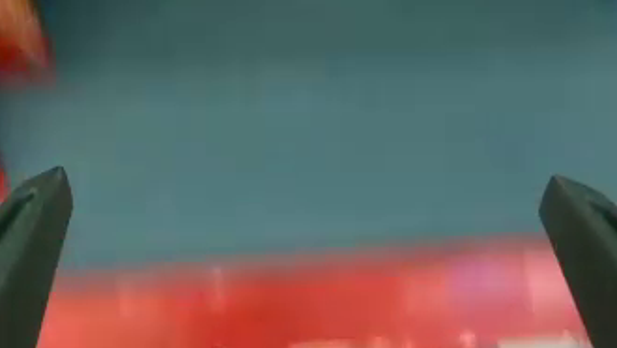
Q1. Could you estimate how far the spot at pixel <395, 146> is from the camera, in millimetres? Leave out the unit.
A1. 262

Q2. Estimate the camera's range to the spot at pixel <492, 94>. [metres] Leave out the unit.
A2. 0.296

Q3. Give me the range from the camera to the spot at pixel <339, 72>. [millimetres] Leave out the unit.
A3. 311

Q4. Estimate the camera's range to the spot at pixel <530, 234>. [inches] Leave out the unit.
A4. 8.8

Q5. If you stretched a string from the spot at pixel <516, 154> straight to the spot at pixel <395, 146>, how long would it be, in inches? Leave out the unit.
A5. 1.9

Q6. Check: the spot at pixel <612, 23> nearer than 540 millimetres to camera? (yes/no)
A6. Yes

